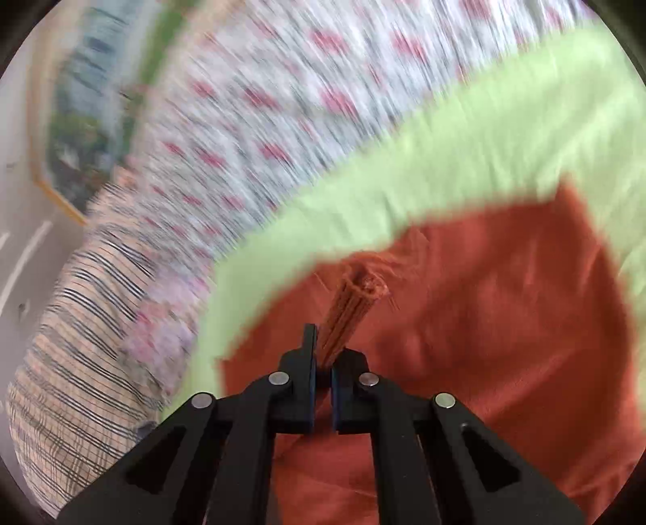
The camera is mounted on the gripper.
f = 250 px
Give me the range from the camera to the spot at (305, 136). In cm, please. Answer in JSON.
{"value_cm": 38.1}

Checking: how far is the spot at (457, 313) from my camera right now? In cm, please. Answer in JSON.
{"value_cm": 17.2}

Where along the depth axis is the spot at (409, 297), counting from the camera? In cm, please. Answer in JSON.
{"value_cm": 22.4}

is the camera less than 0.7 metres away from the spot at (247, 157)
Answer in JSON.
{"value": true}

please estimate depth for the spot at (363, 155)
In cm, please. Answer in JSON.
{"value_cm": 35.6}

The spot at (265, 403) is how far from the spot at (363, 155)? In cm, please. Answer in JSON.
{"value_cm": 37.0}

